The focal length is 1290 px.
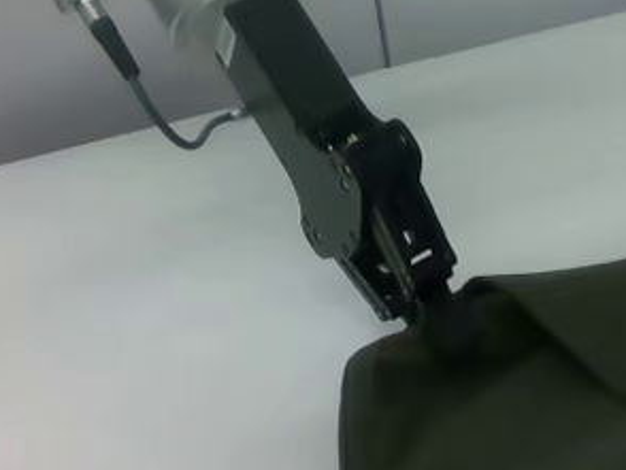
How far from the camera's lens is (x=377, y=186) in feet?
1.484

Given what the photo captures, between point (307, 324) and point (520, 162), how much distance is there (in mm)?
170

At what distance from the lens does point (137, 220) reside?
0.654 metres

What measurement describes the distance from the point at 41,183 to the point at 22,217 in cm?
4.7

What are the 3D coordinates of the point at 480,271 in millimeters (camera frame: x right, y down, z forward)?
(70, 15, 538)

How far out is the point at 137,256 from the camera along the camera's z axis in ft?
2.019

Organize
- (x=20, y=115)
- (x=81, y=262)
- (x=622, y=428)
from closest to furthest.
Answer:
(x=622, y=428) → (x=81, y=262) → (x=20, y=115)

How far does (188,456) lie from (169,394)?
45 mm

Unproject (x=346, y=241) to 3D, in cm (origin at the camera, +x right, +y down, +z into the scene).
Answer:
(1.2, 0.2, 47.2)

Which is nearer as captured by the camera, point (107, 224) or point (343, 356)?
point (343, 356)

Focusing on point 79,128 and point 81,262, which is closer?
point 81,262

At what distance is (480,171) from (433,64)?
0.624 feet

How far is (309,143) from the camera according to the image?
0.458 meters

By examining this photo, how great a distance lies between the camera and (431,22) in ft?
2.811

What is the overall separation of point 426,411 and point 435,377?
2.0 cm

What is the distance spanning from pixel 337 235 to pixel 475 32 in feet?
1.388

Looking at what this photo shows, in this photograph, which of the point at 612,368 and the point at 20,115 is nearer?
the point at 612,368

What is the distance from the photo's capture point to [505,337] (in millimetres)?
467

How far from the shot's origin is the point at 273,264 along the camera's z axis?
579 millimetres

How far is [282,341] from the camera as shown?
51.4 centimetres

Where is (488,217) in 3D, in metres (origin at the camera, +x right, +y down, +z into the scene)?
(0.080, -0.008, 0.583)

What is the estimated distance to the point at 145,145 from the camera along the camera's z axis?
0.760 metres

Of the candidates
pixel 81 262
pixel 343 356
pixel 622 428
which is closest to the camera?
pixel 622 428
